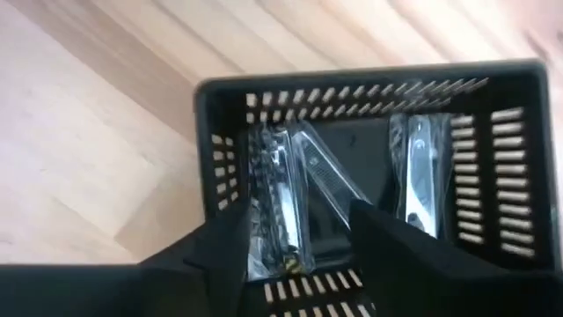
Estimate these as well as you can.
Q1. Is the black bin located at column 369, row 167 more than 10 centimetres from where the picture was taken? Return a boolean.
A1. true

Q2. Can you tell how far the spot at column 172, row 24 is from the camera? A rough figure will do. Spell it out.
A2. sixteen centimetres

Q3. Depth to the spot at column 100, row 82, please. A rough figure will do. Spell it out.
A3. fifteen centimetres

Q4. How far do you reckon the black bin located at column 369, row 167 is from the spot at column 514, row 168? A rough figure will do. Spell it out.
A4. seven centimetres

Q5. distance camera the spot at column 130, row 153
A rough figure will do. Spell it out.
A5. sixteen centimetres

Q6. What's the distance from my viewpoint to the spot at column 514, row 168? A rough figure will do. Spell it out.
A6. fourteen centimetres

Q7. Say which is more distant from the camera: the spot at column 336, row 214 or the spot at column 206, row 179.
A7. the spot at column 336, row 214

